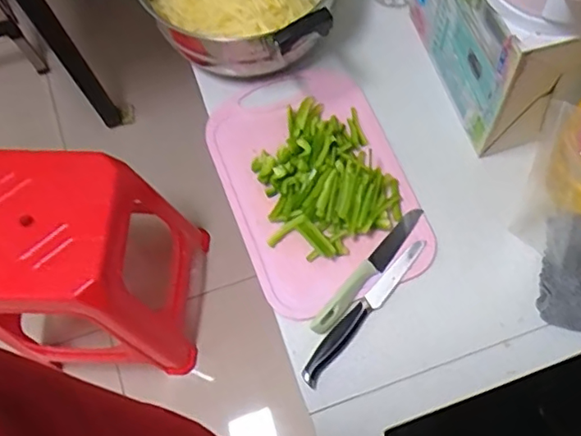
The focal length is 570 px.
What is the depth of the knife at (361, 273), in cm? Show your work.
Edge pixels: (422, 209), (315, 332)
Physical size across the line of sight: about 18.8 cm
Size in pixels = sqrt((422 - 315)^2 + (332 - 209)^2) = 163 px
Distance = focal length * physical size / size in pixels = 570 * 18.8 / 163 = 65.7 cm
